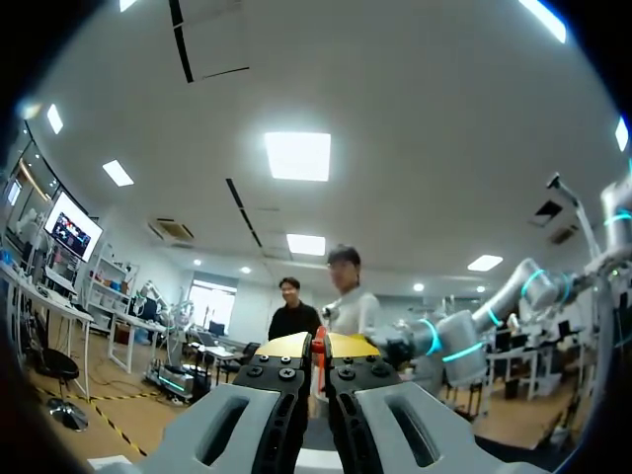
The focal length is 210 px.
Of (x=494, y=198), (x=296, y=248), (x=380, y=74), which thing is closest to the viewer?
(x=380, y=74)

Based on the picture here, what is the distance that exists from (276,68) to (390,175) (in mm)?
1495

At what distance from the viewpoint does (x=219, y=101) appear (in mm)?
1310

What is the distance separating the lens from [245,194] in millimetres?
2429

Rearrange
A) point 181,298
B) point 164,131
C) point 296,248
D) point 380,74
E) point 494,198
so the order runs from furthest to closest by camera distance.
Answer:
1. point 296,248
2. point 181,298
3. point 494,198
4. point 164,131
5. point 380,74

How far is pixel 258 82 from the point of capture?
1193 mm

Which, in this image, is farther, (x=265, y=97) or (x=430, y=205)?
(x=430, y=205)

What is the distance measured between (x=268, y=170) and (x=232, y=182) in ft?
1.692

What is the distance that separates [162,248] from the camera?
4047 mm

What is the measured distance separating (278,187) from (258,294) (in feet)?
11.797

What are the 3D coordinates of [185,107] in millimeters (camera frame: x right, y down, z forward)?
(-1233, -1249, 1295)

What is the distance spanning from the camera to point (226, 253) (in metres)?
4.025

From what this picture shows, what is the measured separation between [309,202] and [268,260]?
1.930 metres

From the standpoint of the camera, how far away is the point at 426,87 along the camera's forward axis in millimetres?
1091

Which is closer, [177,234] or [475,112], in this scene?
[475,112]

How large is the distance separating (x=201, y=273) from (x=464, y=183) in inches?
246.17

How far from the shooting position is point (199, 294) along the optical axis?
5.029 metres

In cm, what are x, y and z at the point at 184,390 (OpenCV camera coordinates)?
(-153.2, 164.4, 153.2)

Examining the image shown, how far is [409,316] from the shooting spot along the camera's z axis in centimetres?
487.6

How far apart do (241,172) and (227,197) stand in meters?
0.537

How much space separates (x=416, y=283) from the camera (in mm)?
4496

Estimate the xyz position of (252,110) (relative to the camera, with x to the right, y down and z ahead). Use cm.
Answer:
(-57.2, -112.4, 142.4)

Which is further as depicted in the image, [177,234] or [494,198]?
[177,234]
